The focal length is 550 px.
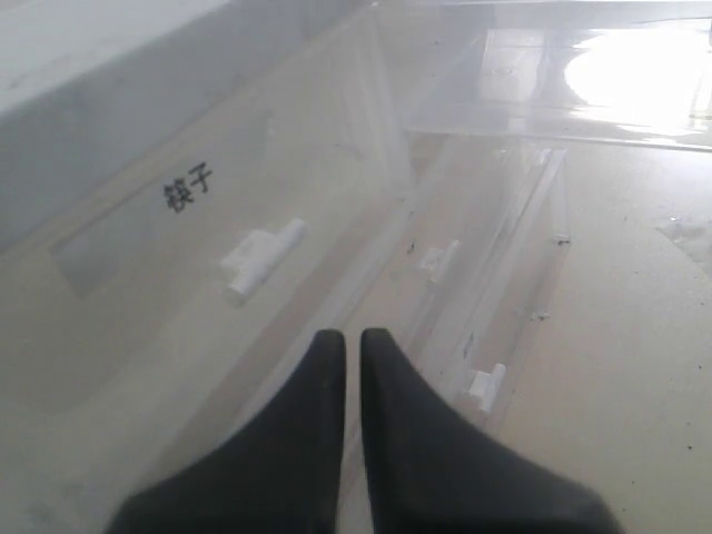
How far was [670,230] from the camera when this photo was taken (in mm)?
364

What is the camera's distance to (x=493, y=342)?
0.314m

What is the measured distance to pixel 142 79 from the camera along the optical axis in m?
0.105

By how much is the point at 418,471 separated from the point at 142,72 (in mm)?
87

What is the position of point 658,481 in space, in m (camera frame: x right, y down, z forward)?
(0.132, 0.103, 0.239)

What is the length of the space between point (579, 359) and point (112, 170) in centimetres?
27.0

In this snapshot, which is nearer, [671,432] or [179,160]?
[179,160]

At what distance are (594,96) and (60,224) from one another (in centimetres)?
53.9

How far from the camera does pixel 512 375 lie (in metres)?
0.304

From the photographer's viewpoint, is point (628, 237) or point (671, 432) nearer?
point (671, 432)

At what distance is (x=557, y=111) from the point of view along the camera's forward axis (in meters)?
0.531

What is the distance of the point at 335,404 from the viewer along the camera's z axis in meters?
0.086

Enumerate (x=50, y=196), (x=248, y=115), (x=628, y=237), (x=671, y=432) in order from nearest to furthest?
1. (x=50, y=196)
2. (x=248, y=115)
3. (x=671, y=432)
4. (x=628, y=237)

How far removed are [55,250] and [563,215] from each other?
373 millimetres

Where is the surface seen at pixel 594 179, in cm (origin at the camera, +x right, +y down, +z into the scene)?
(18.9, -5.0, 43.4)

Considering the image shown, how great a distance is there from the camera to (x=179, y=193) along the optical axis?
12.0 cm

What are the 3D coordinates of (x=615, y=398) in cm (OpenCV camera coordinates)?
(13.1, 7.8, 27.6)

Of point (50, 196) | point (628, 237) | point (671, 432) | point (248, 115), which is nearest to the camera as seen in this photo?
point (50, 196)

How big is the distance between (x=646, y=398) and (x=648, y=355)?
0.094 feet

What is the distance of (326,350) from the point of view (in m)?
0.103

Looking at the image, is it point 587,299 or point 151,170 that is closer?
point 151,170

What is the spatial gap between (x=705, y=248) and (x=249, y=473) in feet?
1.189

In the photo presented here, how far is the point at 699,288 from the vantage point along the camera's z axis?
318 millimetres
